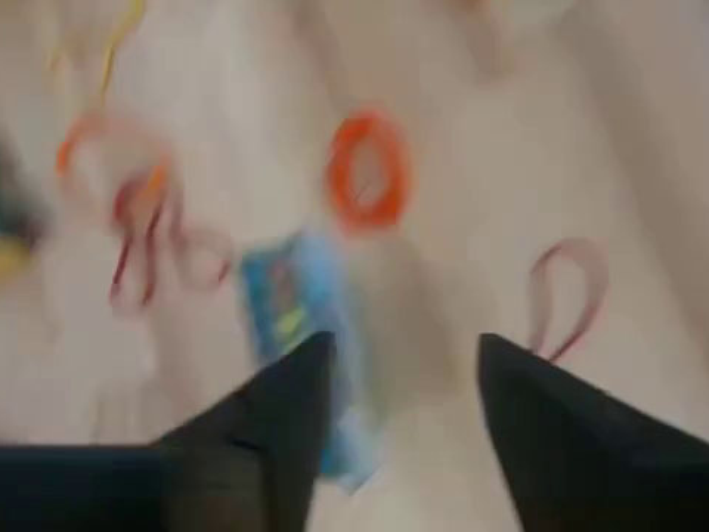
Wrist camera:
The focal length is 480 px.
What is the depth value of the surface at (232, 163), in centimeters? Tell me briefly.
Estimated at 25.7cm.
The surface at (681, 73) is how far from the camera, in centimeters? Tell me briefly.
Maybe 24.4cm.
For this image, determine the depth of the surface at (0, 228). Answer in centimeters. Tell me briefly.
24.6cm, roughly.
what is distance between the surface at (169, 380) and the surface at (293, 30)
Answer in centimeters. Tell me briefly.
Around 19.9cm.
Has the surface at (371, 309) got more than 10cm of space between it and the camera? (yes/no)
Yes.
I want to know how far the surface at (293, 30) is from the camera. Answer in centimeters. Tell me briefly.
26.7cm or so.
